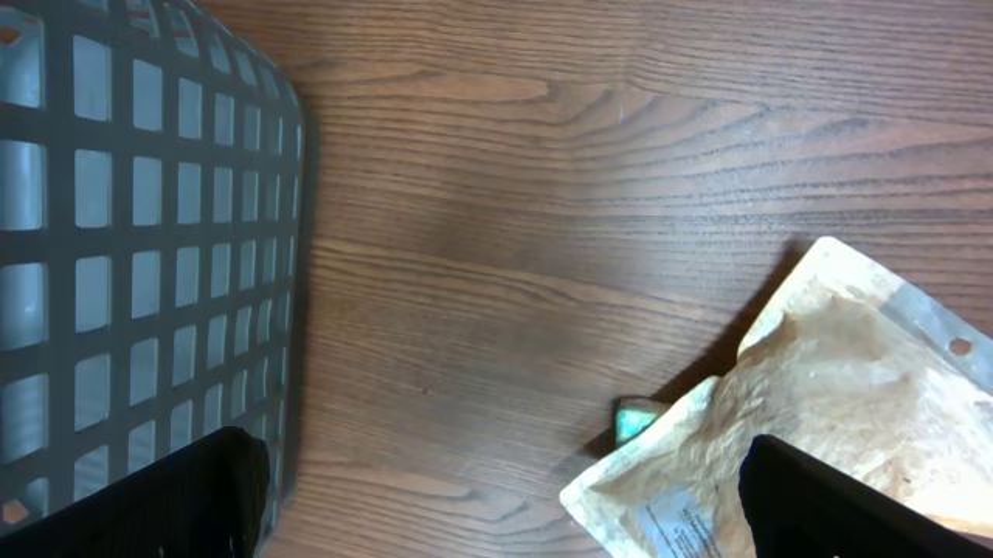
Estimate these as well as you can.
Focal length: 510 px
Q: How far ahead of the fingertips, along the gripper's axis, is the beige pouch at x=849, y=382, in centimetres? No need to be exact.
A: 12
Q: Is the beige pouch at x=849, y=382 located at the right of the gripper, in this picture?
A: yep
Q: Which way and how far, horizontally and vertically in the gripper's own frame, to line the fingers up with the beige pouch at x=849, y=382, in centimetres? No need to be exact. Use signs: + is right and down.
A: 17, 7
